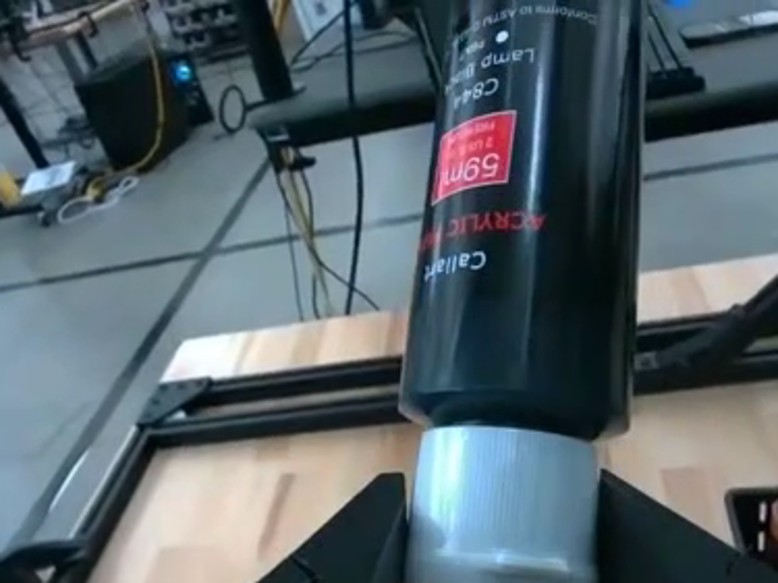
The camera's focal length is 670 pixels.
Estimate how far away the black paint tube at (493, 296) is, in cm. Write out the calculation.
Physical size ≈ 3.4 cm
Edge pixels: (413, 292), (633, 305)
Apparent size = √((633 - 413)² + (305 - 292)²) = 220 px
Distance = focal length × physical size / apparent size = 670 × 3.4 / 220 = 10.4 cm
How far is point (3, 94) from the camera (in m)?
3.965
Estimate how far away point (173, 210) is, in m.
3.584
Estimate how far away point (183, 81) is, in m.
4.489
